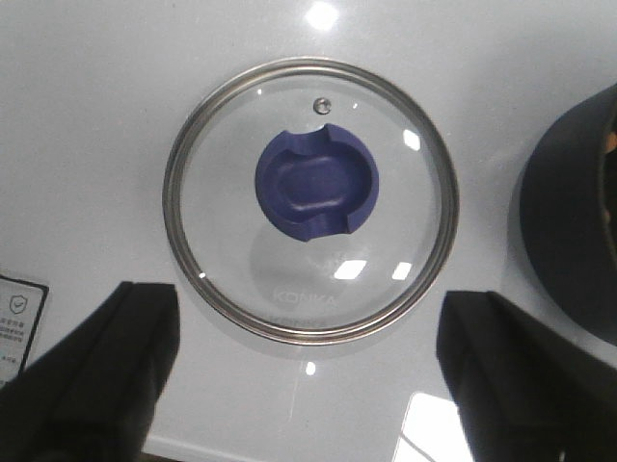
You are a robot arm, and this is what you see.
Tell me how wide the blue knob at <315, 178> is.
5.9 centimetres
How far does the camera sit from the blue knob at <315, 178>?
23.4 centimetres
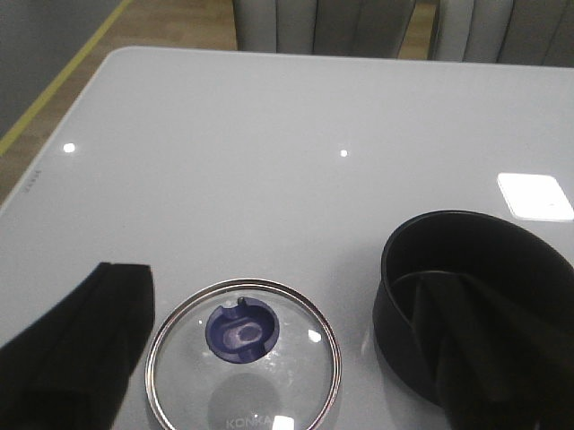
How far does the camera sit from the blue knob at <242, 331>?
36.3 centimetres
